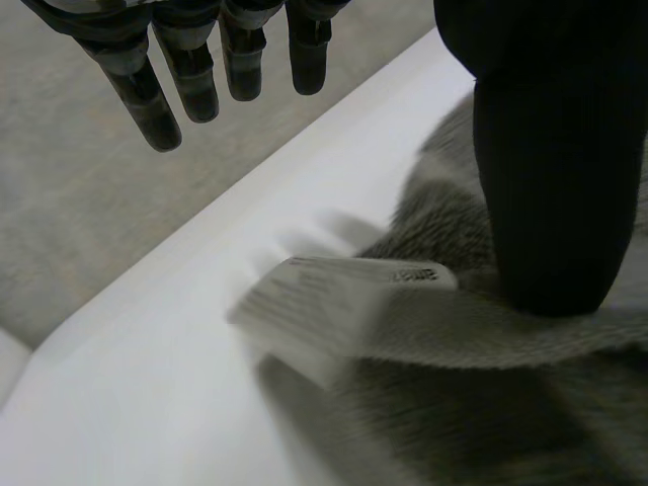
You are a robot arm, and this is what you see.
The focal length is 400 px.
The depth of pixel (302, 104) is 22 inches.
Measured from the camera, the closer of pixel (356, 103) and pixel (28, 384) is pixel (28, 384).
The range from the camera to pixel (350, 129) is 18 inches.
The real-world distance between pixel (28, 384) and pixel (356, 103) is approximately 19 inches.
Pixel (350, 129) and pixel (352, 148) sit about 2 inches from each other.
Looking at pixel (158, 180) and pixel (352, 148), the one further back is pixel (158, 180).
